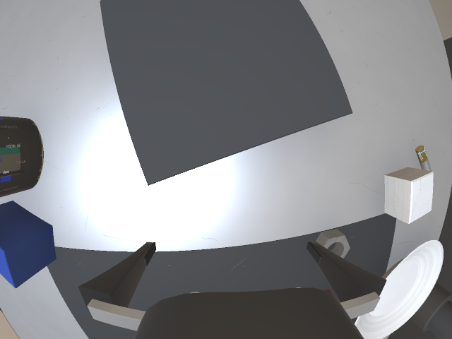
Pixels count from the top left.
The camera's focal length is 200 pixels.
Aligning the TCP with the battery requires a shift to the right.
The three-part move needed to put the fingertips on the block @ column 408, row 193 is 13.3 centimeters right, 3.7 centimeters up and 1.8 centimeters back.
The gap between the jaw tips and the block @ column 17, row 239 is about 18.6 centimeters.
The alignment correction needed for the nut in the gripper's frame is 7.5 centimeters right and 0.2 centimeters up.
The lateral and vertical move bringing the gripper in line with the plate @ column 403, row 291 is 22.2 centimeters right and 10.1 centimeters down.
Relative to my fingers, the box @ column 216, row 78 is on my left.
